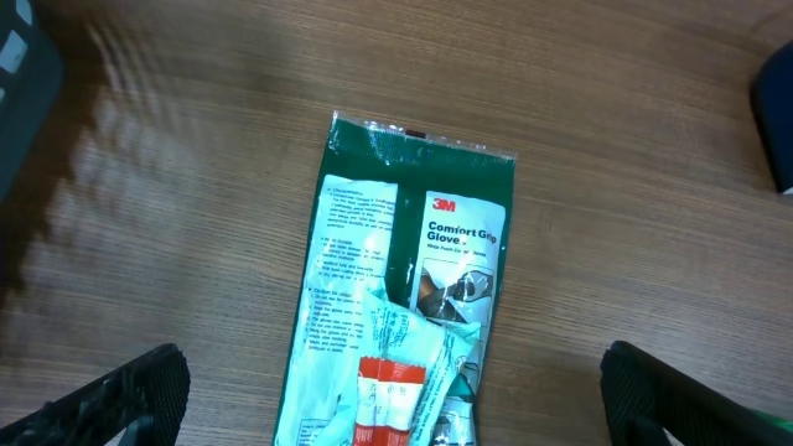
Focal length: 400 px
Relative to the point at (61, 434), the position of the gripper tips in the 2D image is higher.
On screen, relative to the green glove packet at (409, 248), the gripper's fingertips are lower.
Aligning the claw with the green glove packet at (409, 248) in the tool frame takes 7 millimeters right and 60 millimeters down.
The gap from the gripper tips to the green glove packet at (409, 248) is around 174 millimeters.
